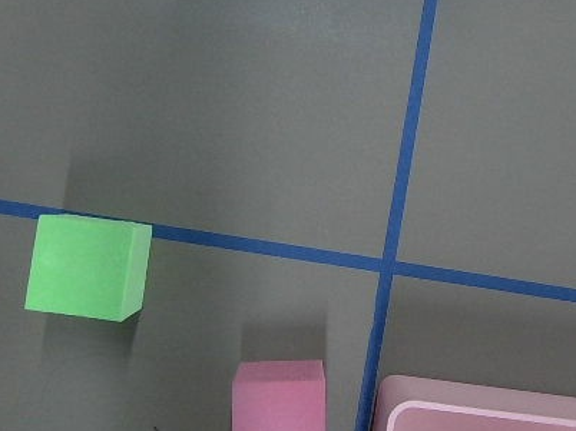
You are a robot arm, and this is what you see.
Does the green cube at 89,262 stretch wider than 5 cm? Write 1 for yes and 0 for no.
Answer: 1
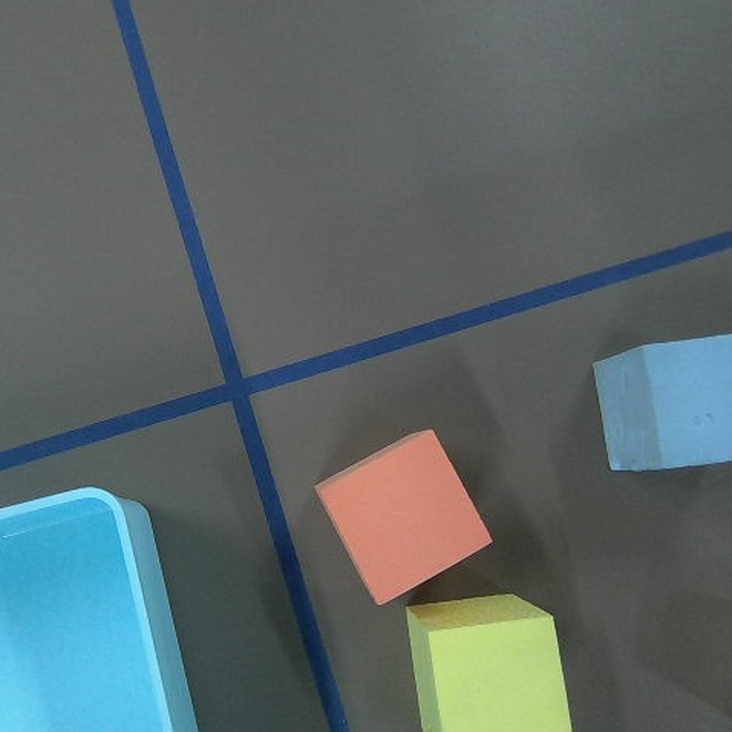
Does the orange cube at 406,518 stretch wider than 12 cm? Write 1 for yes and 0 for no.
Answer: 0
